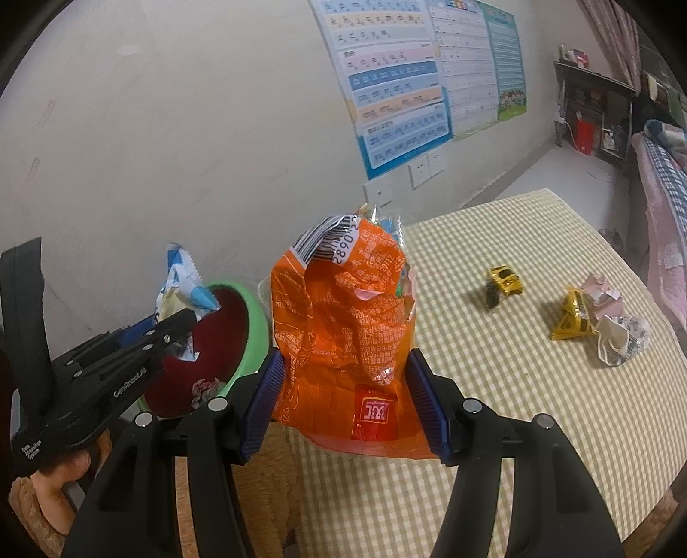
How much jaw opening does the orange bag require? around 5.5 centimeters
